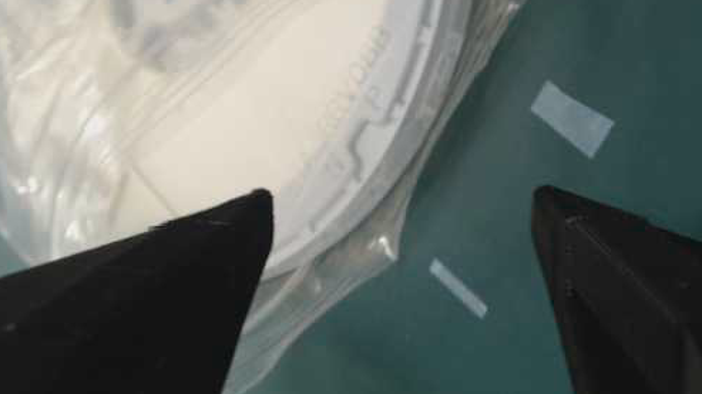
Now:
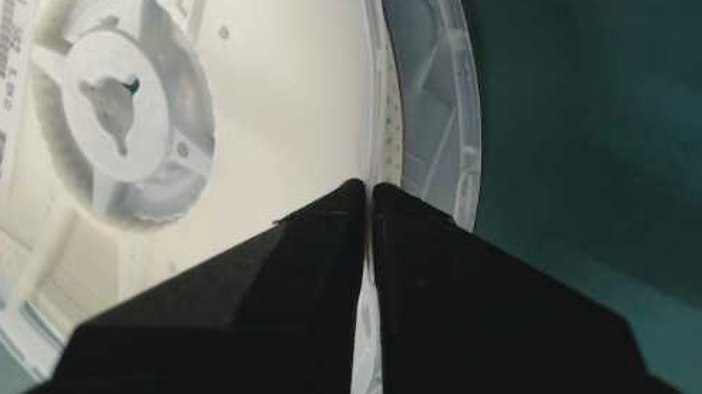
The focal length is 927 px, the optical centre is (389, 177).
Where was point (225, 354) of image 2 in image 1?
on the gripper
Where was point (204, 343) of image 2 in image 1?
on the gripper
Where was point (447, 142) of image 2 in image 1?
moved
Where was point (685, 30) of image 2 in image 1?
out of view
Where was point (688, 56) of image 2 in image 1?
out of view
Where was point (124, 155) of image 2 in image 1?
moved
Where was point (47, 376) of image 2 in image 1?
on the gripper
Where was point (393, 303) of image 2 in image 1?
on the gripper
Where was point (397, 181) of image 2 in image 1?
moved
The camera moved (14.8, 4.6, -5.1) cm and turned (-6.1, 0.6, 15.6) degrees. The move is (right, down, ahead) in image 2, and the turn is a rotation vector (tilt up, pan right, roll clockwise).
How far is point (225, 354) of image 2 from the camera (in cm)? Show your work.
Match in image 1: it moves with the camera, so can't triangulate
Depth ~ 8.4 cm
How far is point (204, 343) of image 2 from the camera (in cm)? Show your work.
Match in image 1: it moves with the camera, so can't triangulate
Depth ~ 8.6 cm
